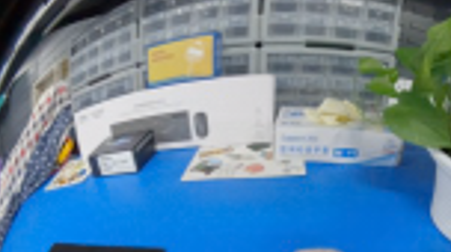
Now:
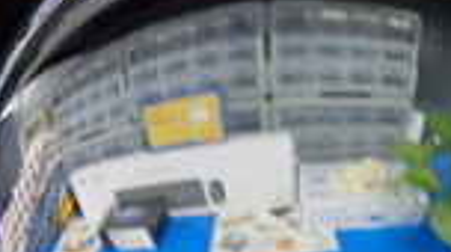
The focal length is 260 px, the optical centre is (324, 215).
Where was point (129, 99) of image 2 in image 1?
[137, 46]
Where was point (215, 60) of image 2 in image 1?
[215, 13]
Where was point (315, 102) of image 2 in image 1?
[301, 50]
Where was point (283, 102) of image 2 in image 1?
[271, 49]
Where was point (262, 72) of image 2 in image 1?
[255, 23]
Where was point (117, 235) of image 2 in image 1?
[104, 159]
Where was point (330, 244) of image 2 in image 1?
[298, 171]
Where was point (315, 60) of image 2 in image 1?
[304, 15]
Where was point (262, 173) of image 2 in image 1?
[244, 108]
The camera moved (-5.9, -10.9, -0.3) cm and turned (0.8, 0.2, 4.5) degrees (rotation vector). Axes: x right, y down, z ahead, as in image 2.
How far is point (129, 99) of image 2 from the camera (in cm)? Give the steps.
Match in image 1: (137, 46)
Lens distortion: too large to triangulate
Depth by eye: about 36.3 cm
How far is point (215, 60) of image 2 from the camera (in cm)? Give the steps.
Match in image 1: (215, 13)
Lens distortion: too large to triangulate
Depth by eye: about 37.0 cm
